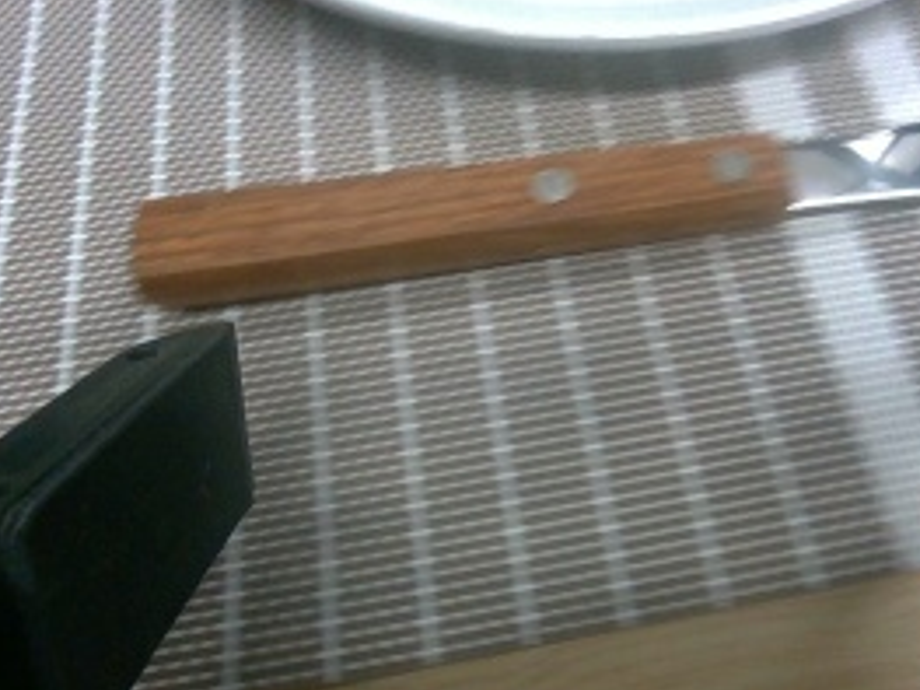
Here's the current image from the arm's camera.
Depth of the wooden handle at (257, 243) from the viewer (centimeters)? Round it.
The wooden handle at (257, 243) sits about 11 centimetres away.
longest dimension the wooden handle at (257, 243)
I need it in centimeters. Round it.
Probably 10 centimetres.
